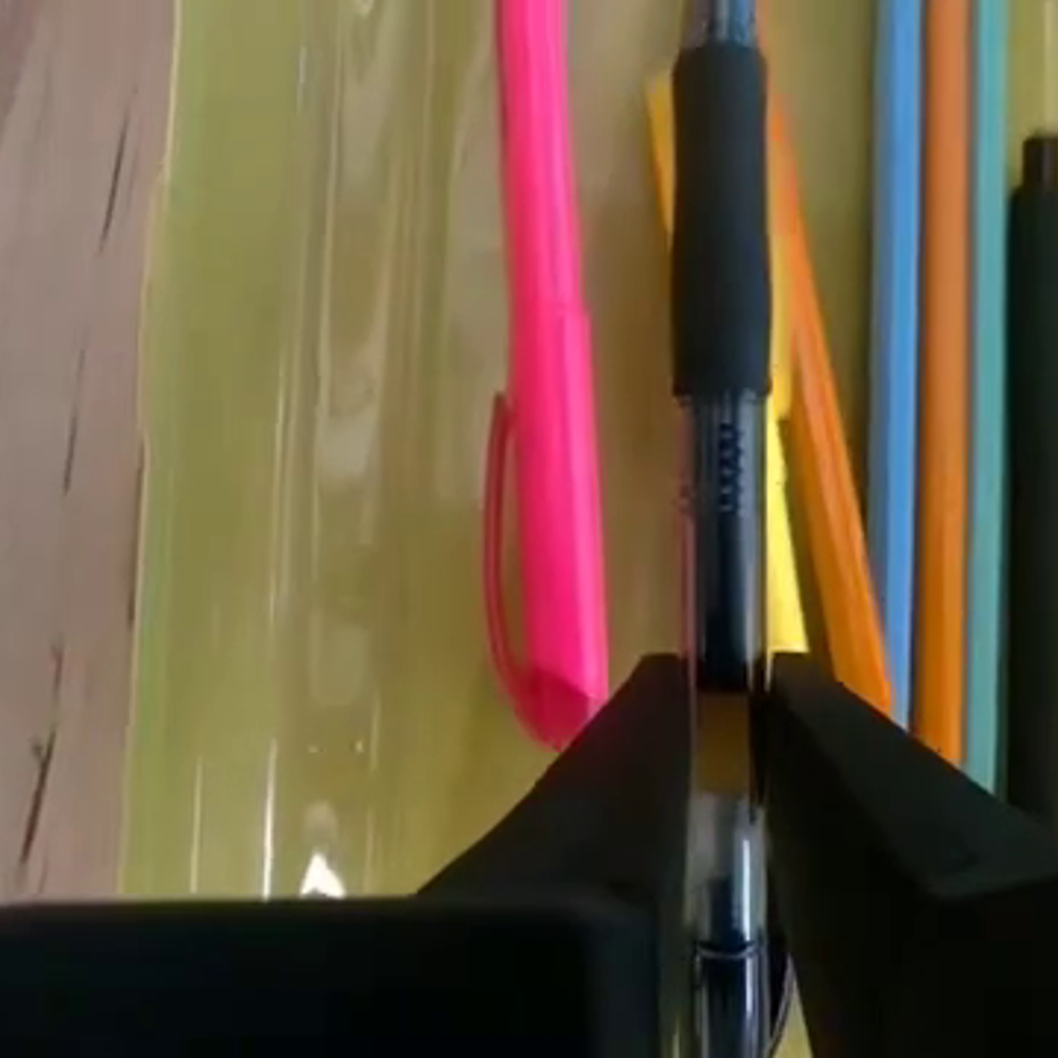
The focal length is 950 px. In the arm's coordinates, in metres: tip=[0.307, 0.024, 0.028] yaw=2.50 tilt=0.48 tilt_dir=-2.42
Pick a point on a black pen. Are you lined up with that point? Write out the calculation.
Black pen: at (718, 265)
Going straight down, the gripper lands at: (669, 676)
Error right in the image ≈ -0.003 m
Error up in the image ≈ 0.045 m
Image right, in the arm's axes = (cos(yaw), sin(yaw)) = (cos(2.50), sin(2.50)) = (-0.801, 0.598)
Image up, in the arm's axes = (-sin(yaw), cos(yaw)) = (-0.598, -0.801)
Move = error right × image right + error up × image up = -0.003 × (-0.801, 0.598) + 0.045 × (-0.598, -0.801) = (-0.025, -0.038) m
Target = tip + move = (0.307, 0.024) + (-0.025, -0.038) = (0.282, -0.014) m
Length of the move = √((-0.025)² + (-0.038)²) = 0.045 m
Lined up (within 0.02 m)? 0.045 ≥ 0.02, so no
